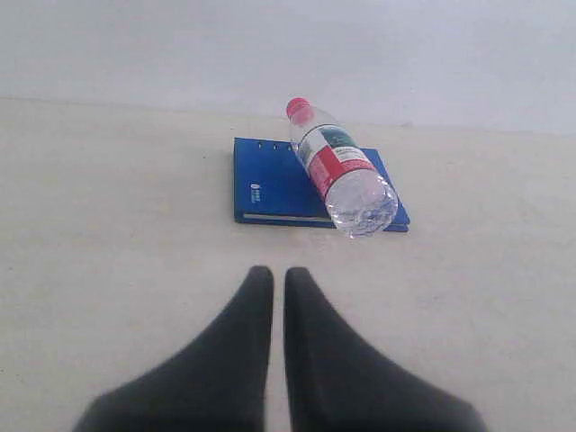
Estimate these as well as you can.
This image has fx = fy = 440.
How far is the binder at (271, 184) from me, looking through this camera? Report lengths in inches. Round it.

approx. 20 in

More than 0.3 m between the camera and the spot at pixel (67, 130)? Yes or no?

yes

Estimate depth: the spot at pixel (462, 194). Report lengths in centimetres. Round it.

approx. 59 cm

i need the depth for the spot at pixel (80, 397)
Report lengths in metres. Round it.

approx. 0.29 m

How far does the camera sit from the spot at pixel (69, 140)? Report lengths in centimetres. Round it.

approx. 56 cm

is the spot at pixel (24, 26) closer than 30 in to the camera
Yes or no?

yes

